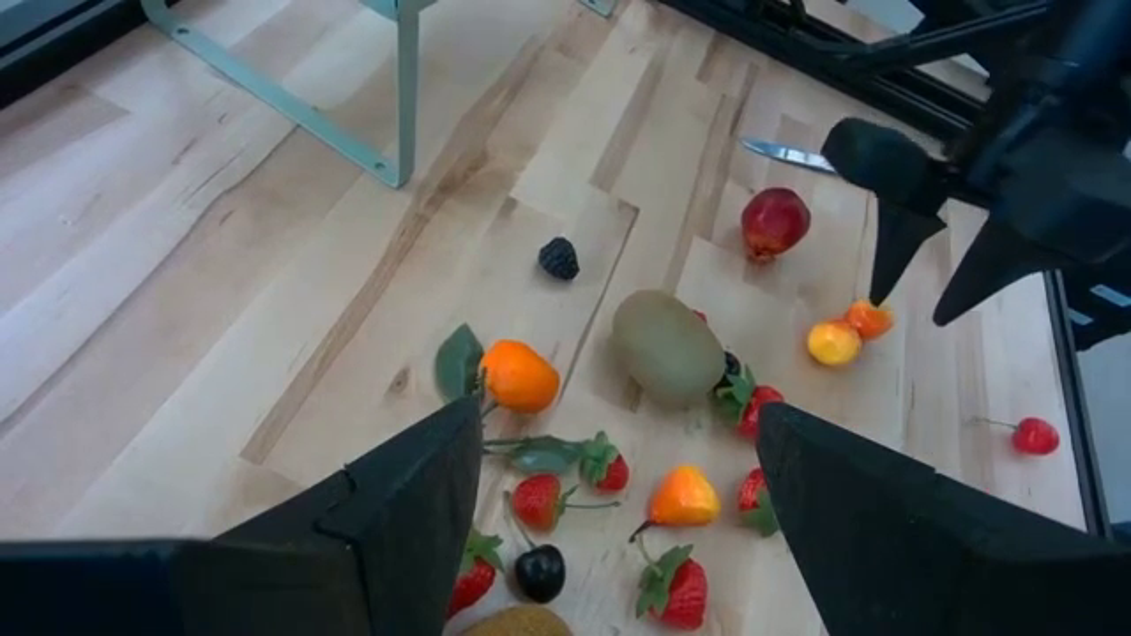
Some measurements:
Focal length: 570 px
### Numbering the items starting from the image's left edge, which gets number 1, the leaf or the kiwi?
the leaf

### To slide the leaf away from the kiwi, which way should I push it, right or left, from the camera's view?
left

